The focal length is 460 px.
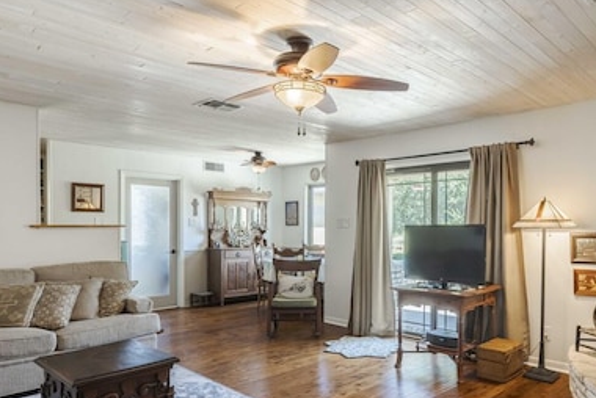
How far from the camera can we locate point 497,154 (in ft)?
14.1

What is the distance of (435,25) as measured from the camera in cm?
254

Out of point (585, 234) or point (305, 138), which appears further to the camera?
point (305, 138)

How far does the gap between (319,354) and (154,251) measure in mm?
3801

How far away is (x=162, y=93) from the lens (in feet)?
13.4

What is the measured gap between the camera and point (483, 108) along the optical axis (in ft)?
13.7

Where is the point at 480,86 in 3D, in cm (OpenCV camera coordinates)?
(145, -88, 353)

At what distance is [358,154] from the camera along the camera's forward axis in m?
5.80

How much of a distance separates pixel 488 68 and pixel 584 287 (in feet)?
6.91

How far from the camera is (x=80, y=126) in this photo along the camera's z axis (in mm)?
5582

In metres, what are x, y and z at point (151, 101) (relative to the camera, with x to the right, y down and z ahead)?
(-1.25, -0.84, 4.36)

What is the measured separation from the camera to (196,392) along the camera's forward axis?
140 inches

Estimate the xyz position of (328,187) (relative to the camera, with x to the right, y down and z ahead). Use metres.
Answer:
(0.44, -0.14, 6.13)

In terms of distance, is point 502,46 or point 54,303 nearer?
point 502,46

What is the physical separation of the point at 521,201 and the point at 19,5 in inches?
157

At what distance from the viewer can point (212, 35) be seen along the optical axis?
2818 millimetres

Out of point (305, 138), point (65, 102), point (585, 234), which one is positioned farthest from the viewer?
point (305, 138)

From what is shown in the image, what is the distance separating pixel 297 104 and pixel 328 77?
24 centimetres

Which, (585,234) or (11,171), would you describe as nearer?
(585,234)

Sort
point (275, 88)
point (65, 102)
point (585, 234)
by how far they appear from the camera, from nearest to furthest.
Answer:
1. point (275, 88)
2. point (585, 234)
3. point (65, 102)

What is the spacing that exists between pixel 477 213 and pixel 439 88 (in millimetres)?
1441

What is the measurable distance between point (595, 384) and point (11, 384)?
13.6 ft

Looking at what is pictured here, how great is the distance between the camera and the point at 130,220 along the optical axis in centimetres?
720
